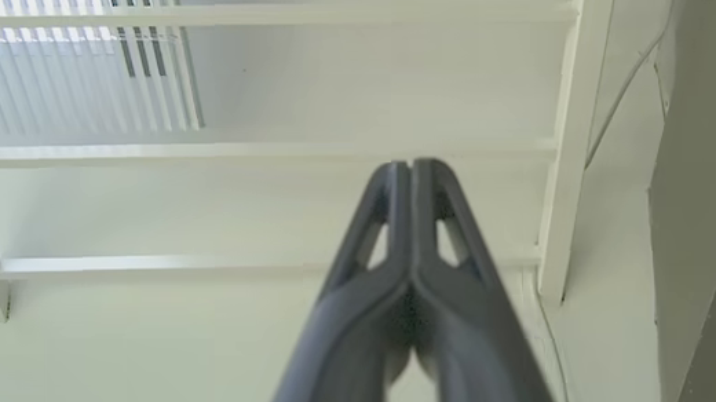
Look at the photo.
Input: Range to the surface at x=361, y=36?
Output: 97.1 centimeters.
Input: Estimate the distance from the camera to the surface at x=349, y=181.
Output: 105.7 centimeters.
Input: What's the spatial distance between the surface at x=168, y=397 and the surface at x=109, y=292?
Output: 18.2 centimeters.
Input: Let me know the depth of the surface at x=168, y=397.
Output: 103.6 centimeters.
Input: How far does the surface at x=361, y=36 sit from the surface at x=605, y=314?
Output: 55.3 centimeters.
